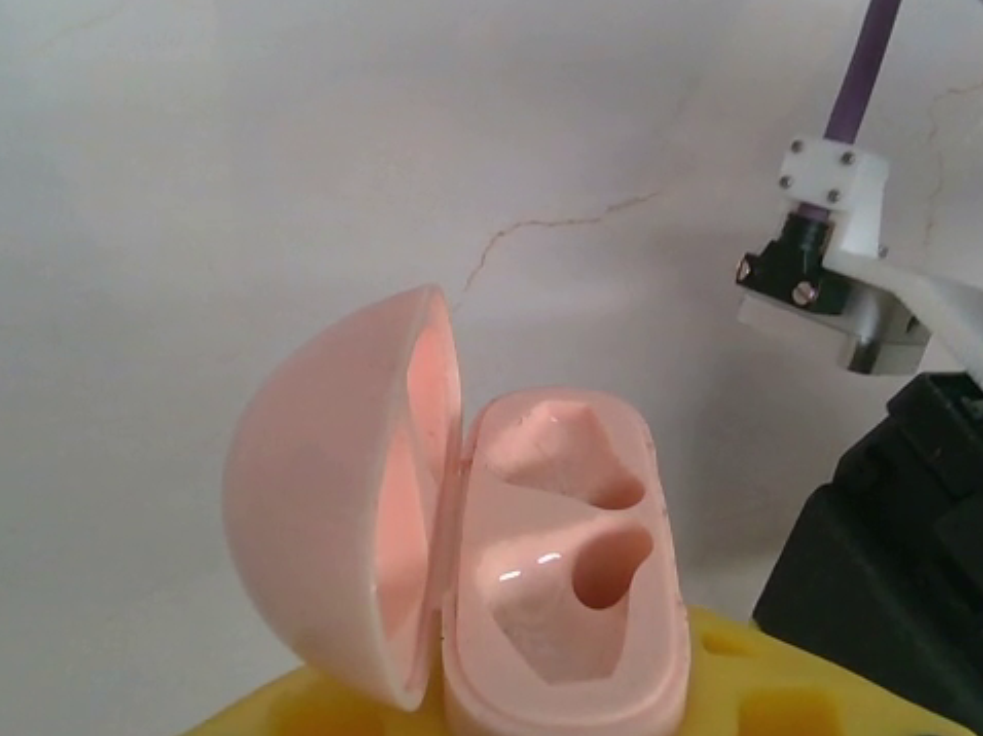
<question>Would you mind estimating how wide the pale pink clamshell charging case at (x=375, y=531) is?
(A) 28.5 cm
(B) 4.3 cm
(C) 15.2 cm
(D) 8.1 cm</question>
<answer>(B) 4.3 cm</answer>
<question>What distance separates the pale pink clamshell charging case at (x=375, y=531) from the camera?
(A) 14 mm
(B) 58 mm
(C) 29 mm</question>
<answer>(B) 58 mm</answer>
